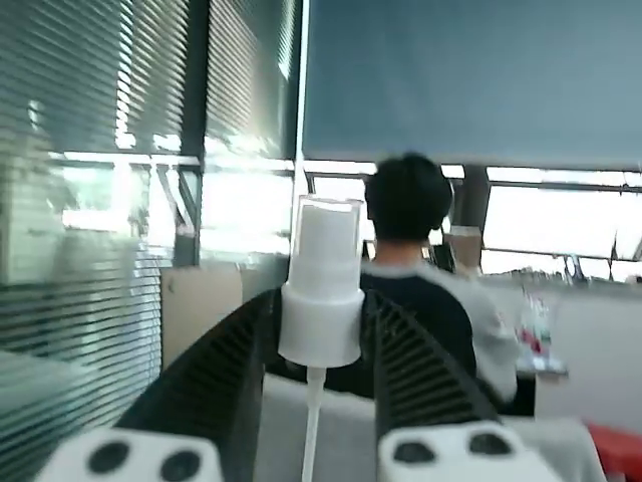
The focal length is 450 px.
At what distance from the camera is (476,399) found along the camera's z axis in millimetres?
88

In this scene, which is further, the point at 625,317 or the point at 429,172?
the point at 625,317

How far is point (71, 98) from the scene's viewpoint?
2.760 ft

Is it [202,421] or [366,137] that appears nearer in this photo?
[202,421]

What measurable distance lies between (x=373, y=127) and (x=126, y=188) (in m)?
1.287

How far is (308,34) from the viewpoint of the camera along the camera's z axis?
81.82 inches

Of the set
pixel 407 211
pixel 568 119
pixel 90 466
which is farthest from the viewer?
pixel 568 119

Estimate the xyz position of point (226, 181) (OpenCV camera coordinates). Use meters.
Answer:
(-0.322, -0.184, 1.384)

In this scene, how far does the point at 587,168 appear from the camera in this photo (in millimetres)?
1882

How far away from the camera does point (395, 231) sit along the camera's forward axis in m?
0.904

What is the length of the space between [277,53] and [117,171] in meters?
0.917

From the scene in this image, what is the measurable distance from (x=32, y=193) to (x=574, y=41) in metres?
1.988

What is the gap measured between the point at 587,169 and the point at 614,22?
0.590m

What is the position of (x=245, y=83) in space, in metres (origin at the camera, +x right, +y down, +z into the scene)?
(-0.277, -0.507, 1.460)

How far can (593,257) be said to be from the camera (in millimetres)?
2075

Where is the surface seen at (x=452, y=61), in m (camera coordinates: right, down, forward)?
(0.523, -0.772, 1.952)

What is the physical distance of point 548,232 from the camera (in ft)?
6.936

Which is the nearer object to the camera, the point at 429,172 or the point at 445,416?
the point at 445,416

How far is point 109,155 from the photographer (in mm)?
936

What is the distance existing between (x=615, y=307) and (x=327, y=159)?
1.471 metres

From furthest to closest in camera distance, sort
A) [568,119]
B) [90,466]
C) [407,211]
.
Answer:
1. [568,119]
2. [407,211]
3. [90,466]

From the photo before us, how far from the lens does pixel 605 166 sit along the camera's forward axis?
1.850 meters

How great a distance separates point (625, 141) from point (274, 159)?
141.0 centimetres
